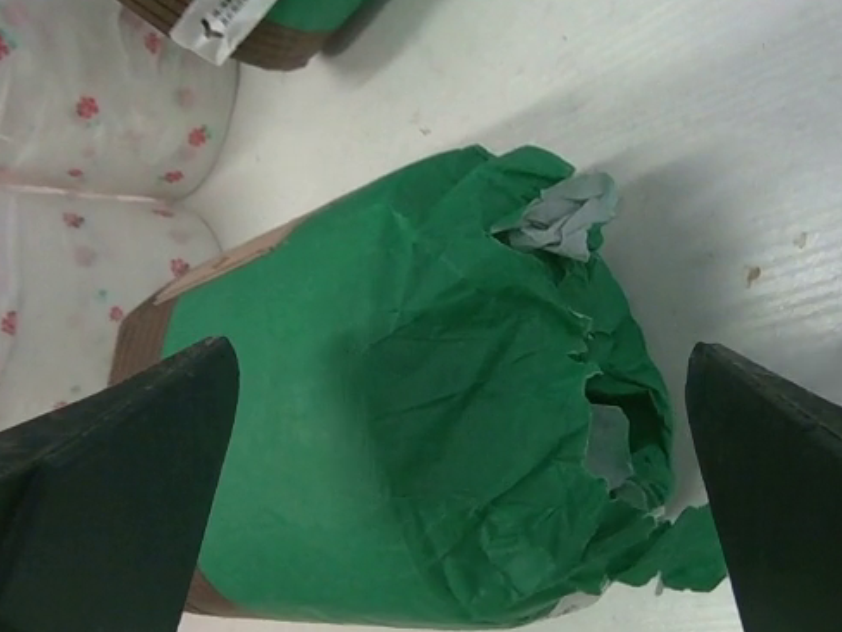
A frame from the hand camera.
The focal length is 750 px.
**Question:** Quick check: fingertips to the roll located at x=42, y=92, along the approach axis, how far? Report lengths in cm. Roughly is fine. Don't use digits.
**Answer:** sixteen centimetres

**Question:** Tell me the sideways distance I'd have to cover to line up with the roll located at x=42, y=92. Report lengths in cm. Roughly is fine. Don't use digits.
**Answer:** left by seventeen centimetres

